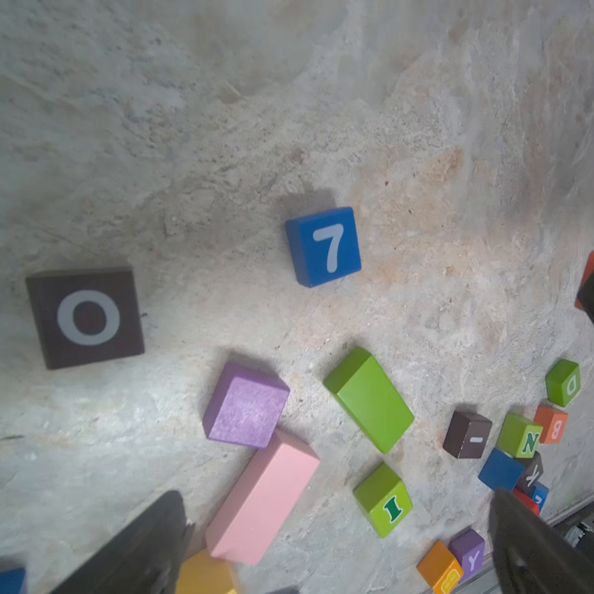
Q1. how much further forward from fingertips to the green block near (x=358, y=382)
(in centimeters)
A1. About 8.0 cm.

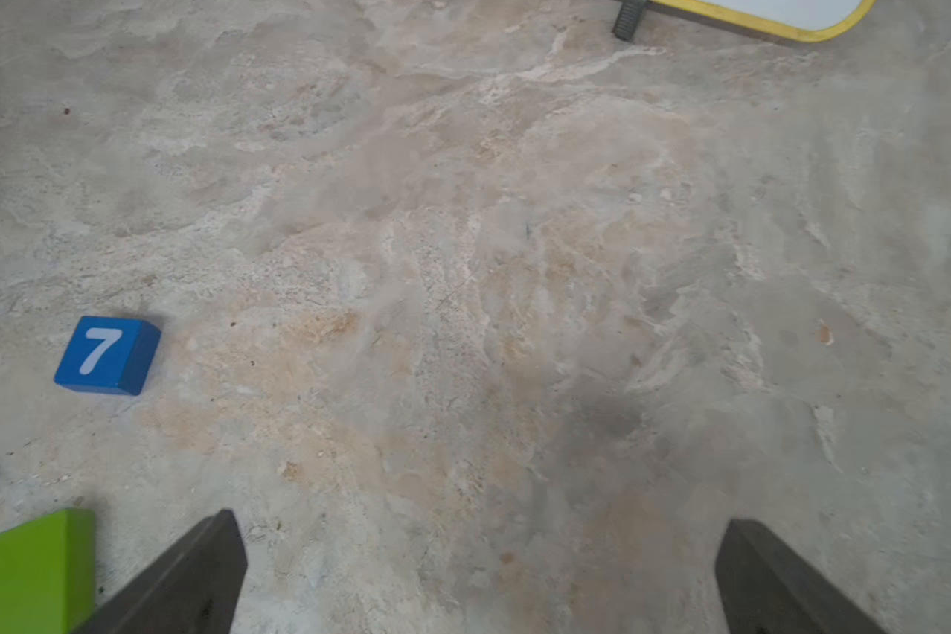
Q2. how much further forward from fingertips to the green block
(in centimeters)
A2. About 5.7 cm.

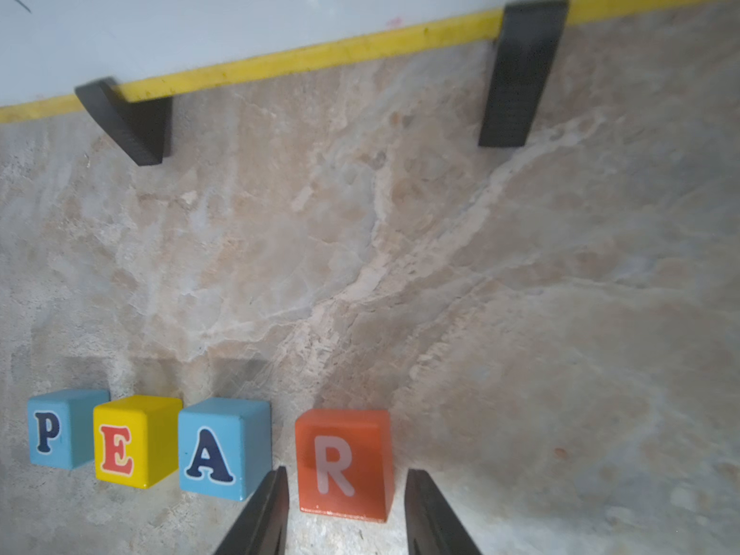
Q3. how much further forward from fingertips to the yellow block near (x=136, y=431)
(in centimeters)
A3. About 3.1 cm.

